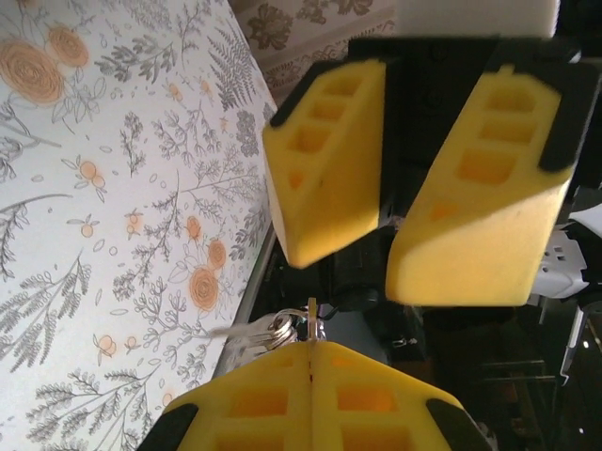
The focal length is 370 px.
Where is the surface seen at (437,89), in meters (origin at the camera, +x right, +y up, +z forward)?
(0.045, 0.046, 0.122)

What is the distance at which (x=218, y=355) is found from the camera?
0.332m

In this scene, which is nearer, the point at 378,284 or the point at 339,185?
the point at 339,185

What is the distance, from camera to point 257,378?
72 mm

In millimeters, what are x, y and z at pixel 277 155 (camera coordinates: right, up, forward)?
(-7, 18, 95)

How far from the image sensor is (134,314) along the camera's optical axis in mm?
259

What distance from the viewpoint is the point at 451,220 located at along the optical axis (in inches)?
2.70

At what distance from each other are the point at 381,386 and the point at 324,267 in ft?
1.162

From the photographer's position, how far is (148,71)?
321 millimetres

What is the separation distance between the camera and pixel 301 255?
0.286ft

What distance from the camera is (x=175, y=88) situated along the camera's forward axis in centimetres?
35.1

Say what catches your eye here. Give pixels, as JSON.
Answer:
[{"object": "thin key", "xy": [311, 321]}, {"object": "silvery key ring", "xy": [279, 331]}]

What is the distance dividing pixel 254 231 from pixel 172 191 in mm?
134

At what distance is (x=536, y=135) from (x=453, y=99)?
1.98 inches

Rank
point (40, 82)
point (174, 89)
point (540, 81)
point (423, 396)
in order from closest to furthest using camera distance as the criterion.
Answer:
1. point (423, 396)
2. point (540, 81)
3. point (40, 82)
4. point (174, 89)

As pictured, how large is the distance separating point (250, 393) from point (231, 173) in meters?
0.365

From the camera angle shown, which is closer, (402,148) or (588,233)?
(402,148)

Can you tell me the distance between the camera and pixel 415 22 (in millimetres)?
130
